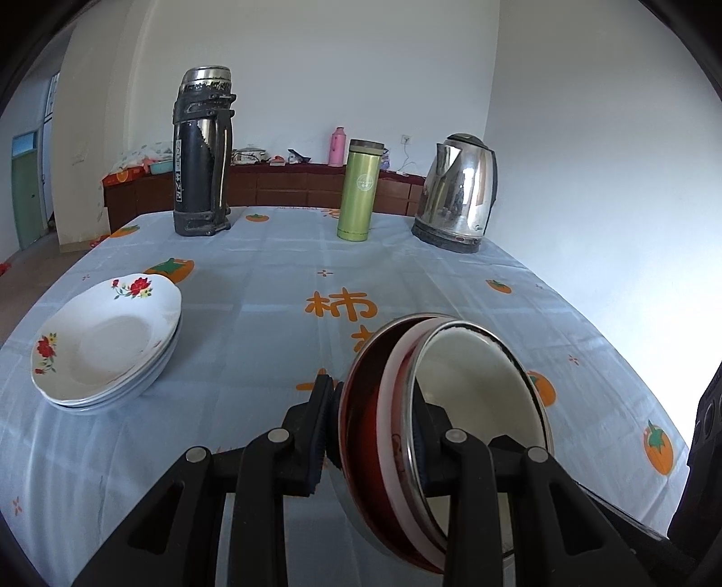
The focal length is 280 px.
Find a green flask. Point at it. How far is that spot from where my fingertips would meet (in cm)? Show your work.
Where the fingertips would meet: at (363, 383), depth ≈ 13.1 cm
Green flask: at (358, 190), depth ≈ 44.5 cm
Ahead = object depth - fingertip depth = 44.5 - 13.1 = 31.4 cm
Right of the fingertips ≈ -0.9 cm
Down from the fingertips ≈ -24.2 cm
Total distance = sqrt(ahead^2 + right^2 + down^2) = sqrt(31.4^2 + (-0.9)^2 + (-24.2)^2) = 39.7 cm
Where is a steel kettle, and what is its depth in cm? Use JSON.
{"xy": [458, 194], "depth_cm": 50.1}
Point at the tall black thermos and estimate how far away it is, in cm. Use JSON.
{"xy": [202, 154], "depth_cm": 36.5}
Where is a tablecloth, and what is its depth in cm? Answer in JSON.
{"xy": [270, 271], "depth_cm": 35.8}
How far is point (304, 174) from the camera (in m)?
1.90
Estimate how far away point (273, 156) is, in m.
2.08
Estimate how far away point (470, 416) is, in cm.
14.0
